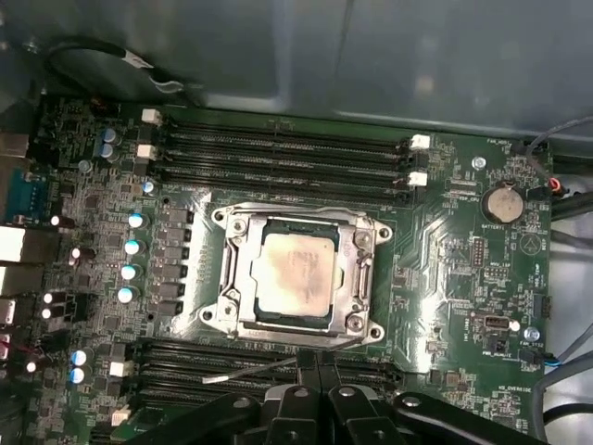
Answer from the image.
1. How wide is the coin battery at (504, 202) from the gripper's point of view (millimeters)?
Close to 24 millimeters.
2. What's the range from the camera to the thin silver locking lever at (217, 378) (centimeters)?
It's 19.6 centimeters away.
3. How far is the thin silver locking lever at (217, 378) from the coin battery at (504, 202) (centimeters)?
Roughly 18.6 centimeters.
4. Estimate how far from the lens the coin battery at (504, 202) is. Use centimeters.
20.5 centimeters or so.
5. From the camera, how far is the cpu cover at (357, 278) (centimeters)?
20.1 centimeters, roughly.
